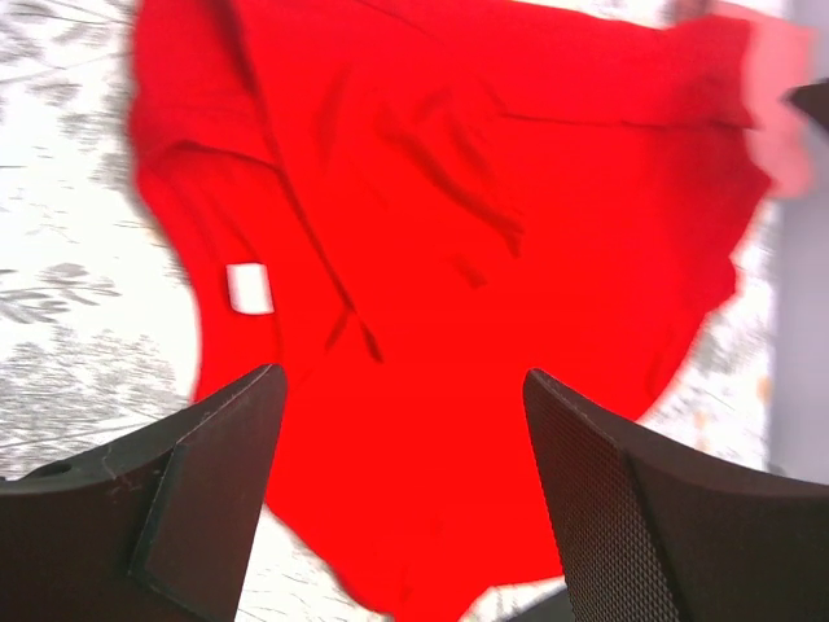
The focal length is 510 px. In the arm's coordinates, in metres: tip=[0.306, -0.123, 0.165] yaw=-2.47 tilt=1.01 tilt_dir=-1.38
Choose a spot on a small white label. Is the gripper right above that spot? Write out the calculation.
Small white label: pixel (249, 285)
Spot straight below the gripper: (238, 341)
Gap right in the picture ≈ 0.003 m
Gap up in the picture ≈ 0.030 m
Picture right, in the arm's axes = (cos(yaw), sin(yaw)) = (cos(-2.47), sin(-2.47)) = (-0.783, -0.622)
Picture up, in the arm's axes = (-sin(yaw), cos(yaw)) = (0.622, -0.783)
Move = gap right × picture right + gap up × picture up = 0.003 × (-0.783, -0.622) + 0.030 × (0.622, -0.783) = (0.016, -0.025) m
Goal = tip + move = (0.306, -0.123) + (0.016, -0.025) = (0.322, -0.148) m
Distance to move = √(0.016² + (-0.025)²) = 0.030 m
Lined up (within 0.02 m)? 0.030 ≥ 0.02, so no
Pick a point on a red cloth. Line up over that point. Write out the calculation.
Red cloth: pixel (479, 191)
Spot straight below the gripper: (238, 341)
Gap right in the picture ≈ 0.167 m
Gap up in the picture ≈ 0.099 m
Picture right, in the arm's axes = (cos(yaw), sin(yaw)) = (cos(-2.47), sin(-2.47)) = (-0.783, -0.622)
Picture up, in the arm's axes = (-sin(yaw), cos(yaw)) = (0.622, -0.783)
Move = gap right × picture right + gap up × picture up = 0.167 × (-0.783, -0.622) + 0.099 × (0.622, -0.783) = (-0.069, -0.181) m
Goal = tip + move = (0.306, -0.123) + (-0.069, -0.181) = (0.237, -0.304) m
Distance to move = √((-0.069)² + (-0.181)²) = 0.194 m
Lined up to begin with (within 0.02 m)? 0.194 ≥ 0.02, so no
